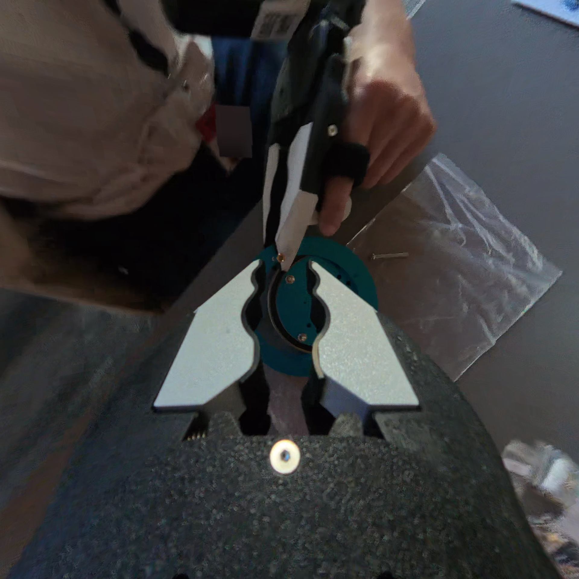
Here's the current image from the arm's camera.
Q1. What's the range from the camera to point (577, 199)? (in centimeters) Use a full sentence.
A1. From where the picture was taken, point (577, 199) is about 24.8 cm away.

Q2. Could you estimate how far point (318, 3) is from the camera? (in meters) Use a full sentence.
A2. The distance between the lens and point (318, 3) is 0.144 m.

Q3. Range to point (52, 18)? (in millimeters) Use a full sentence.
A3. Point (52, 18) sits 151 mm from the camera.

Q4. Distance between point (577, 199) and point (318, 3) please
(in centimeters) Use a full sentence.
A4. A straight line from point (577, 199) to point (318, 3) would be 30.5 cm long.

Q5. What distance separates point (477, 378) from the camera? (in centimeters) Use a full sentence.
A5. From where the picture was taken, point (477, 378) is about 24.4 cm away.

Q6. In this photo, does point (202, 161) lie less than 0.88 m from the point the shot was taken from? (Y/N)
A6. Y

